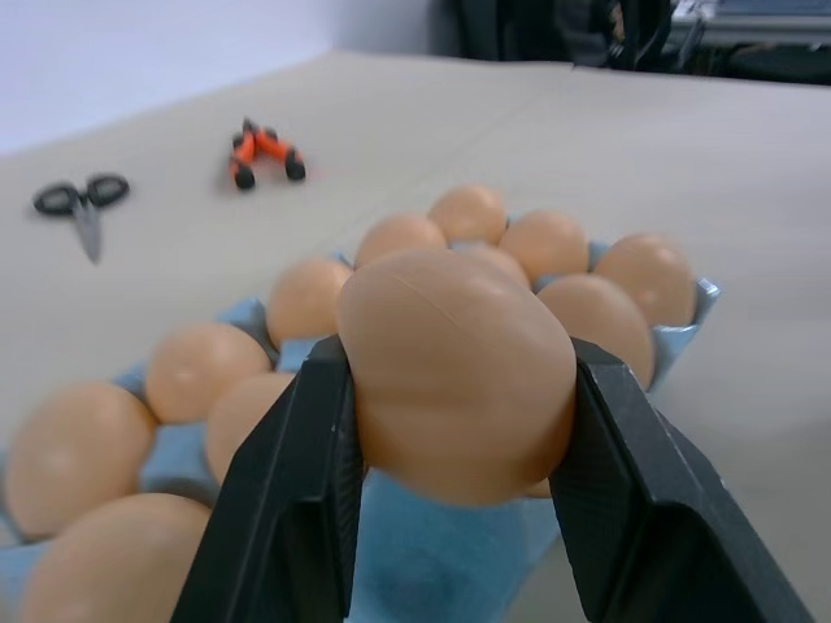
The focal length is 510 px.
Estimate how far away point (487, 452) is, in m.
0.072
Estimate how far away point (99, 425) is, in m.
0.143
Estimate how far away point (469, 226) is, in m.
0.232
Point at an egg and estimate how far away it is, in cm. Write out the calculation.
Pixel: (462, 364)
Edge pixels: (439, 250), (487, 504)
Apparent size = √((487 - 439)² + (504 - 250)²) = 258 px
Actual size ≈ 4.0 cm
Distance = focal length · actual size / apparent size = 510 · 4.0 / 258 = 7.9 cm
